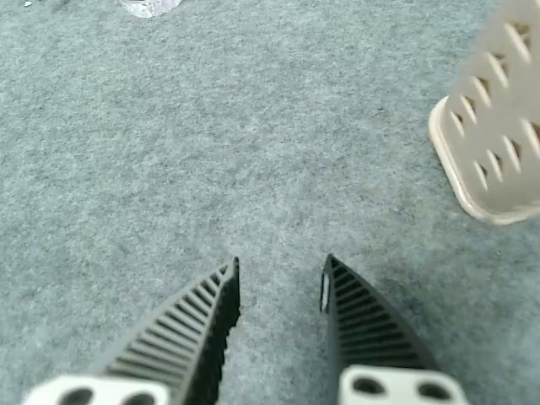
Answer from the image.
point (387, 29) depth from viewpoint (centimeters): 23.1
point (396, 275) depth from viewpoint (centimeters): 17.6
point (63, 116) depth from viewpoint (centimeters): 24.2
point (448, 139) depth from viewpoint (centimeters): 18.5
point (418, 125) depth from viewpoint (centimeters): 20.4
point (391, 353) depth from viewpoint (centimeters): 8.6
